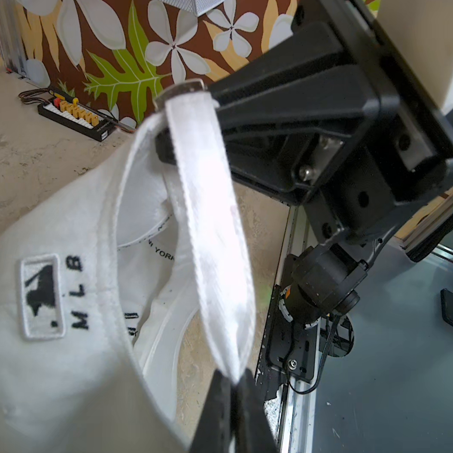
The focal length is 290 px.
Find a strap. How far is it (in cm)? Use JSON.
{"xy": [208, 220], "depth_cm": 8.6}
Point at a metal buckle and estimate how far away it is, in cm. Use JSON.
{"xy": [182, 89], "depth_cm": 10.3}
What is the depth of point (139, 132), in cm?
10.7
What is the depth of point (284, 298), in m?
0.463
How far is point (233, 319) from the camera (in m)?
0.083
